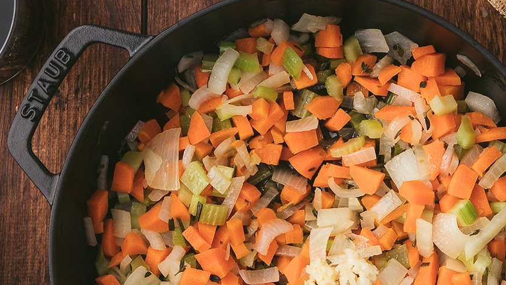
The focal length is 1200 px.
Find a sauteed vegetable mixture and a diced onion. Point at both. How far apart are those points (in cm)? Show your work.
Sauteed vegetable mixture: pixel (314, 243), depth ≈ 62.4 cm
Diced onion: pixel (162, 160), depth ≈ 64.3 cm
Gap across the image ≈ 9.0 cm
Depth gap = 64.3 − 62.4 = 1.9 cm
Distance = √(gap across the image² + depth gap²) = √(9.0² + 1.9²) = 9.2 cm
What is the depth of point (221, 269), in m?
0.625
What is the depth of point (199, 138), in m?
0.638
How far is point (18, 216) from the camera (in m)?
0.677
